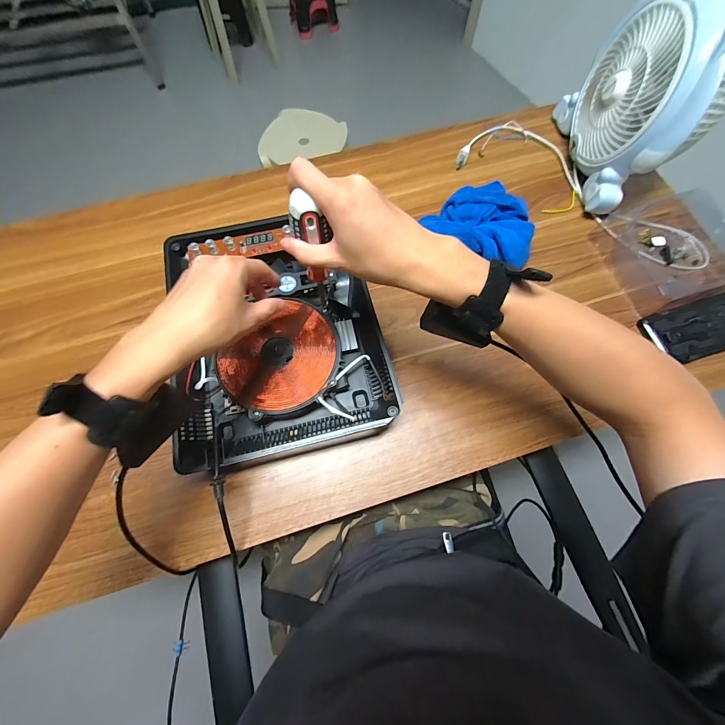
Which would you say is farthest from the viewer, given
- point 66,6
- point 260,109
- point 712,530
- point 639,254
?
point 260,109

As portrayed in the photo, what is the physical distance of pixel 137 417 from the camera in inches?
10.60

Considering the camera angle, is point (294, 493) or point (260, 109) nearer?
point (294, 493)

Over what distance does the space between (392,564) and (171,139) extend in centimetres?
250.2

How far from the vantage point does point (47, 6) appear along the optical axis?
5.188ft

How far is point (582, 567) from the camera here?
48.0 cm

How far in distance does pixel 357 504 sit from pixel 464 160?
606 mm

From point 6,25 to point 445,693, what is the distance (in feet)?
9.618

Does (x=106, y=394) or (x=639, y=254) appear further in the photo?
(x=639, y=254)

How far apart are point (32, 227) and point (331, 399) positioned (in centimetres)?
57.9

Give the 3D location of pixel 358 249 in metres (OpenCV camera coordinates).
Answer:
(-0.003, -0.095, 0.280)

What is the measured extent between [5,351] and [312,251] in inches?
20.23

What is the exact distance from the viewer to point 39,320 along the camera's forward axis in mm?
507

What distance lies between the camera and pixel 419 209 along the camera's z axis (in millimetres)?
600

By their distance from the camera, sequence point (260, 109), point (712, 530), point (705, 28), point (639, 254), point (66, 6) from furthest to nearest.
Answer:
point (260, 109) → point (66, 6) → point (639, 254) → point (705, 28) → point (712, 530)

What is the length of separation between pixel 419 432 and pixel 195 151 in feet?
7.869

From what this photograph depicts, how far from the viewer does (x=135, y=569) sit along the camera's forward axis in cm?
41.4

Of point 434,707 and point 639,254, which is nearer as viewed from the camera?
point 434,707

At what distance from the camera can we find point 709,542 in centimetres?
21.5

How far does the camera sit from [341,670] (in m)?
0.310

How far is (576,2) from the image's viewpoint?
1.400m

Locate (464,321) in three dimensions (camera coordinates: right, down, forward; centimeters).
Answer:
(9.1, -3.7, 29.7)

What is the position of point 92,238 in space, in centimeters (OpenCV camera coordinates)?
(-45.0, -20.6, 55.6)
